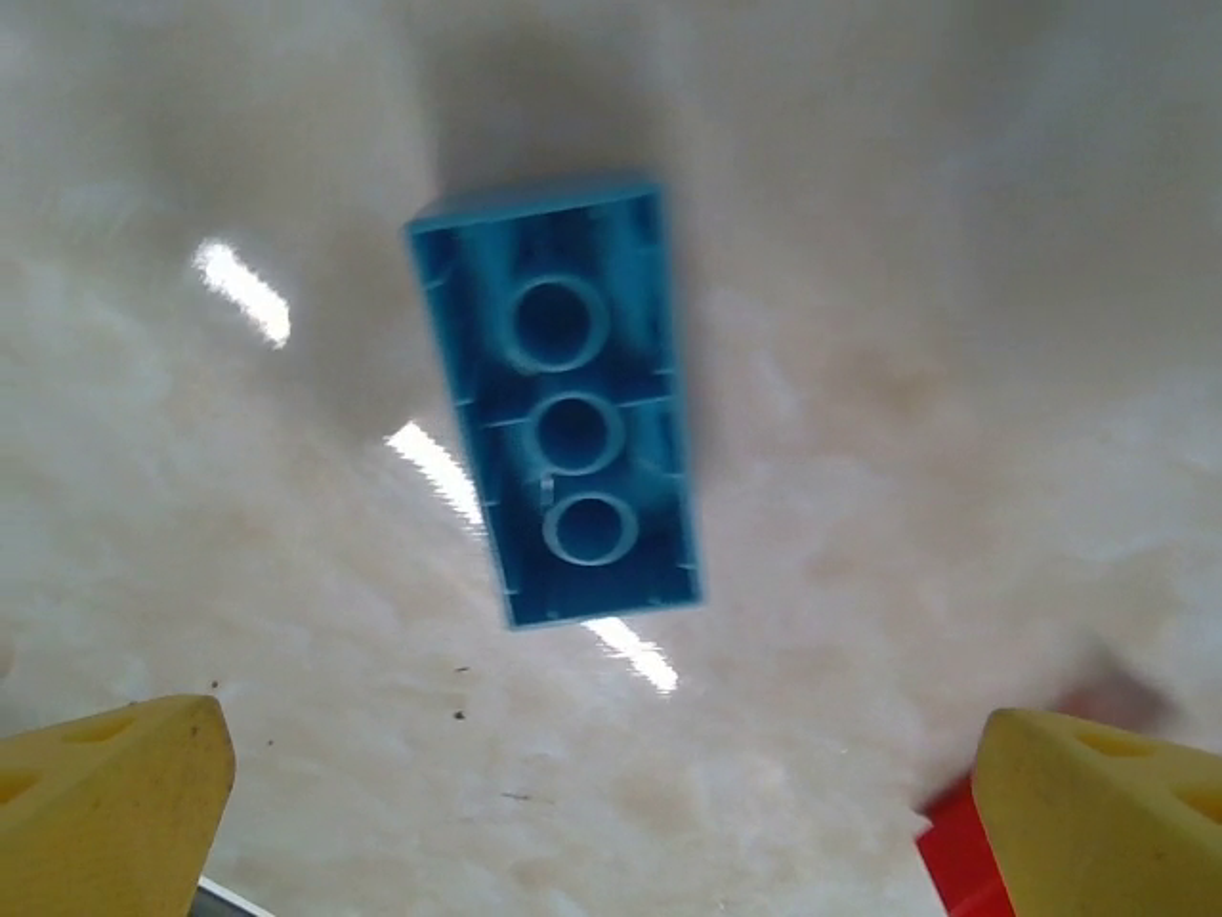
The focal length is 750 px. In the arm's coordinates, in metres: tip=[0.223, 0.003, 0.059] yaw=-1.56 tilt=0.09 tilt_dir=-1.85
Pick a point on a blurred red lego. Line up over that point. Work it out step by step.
Blurred red lego: at (948, 860)
Where the gripper would land: (590, 599)
Gap right in the picture ~ 0.083 m
Gap up in the picture ~ -0.086 m
Picture right, in the arm's axes = (cos(yaw), sin(yaw)) = (cos(-1.56), sin(-1.56)) = (0.011, -1.000)
Picture up, in the arm's axes = (-sin(yaw), cos(yaw)) = (1.000, 0.011)
Move = gap right * picture right + gap up * picture up = 0.083 * (0.011, -1.000) + (-0.086) * (1.000, 0.011) = (-0.085, -0.084) m
New position = tip + move = (0.223, 0.003) + (-0.085, -0.084) = (0.138, -0.081) m
Distance to move = sqrt((-0.085)**2 + (-0.084)**2) = 0.120 m
Lined up before the move (within 0.02 m)? 0.120 >= 0.02, so no
